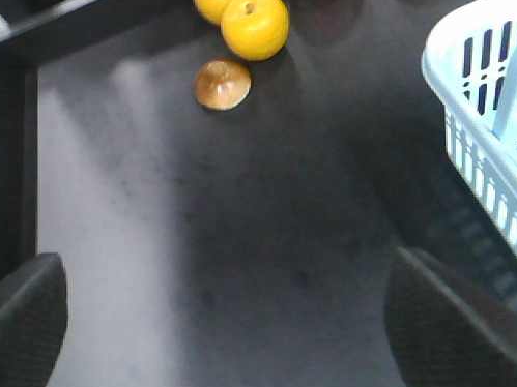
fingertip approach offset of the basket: 33.1 cm
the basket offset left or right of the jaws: right 23.0 cm
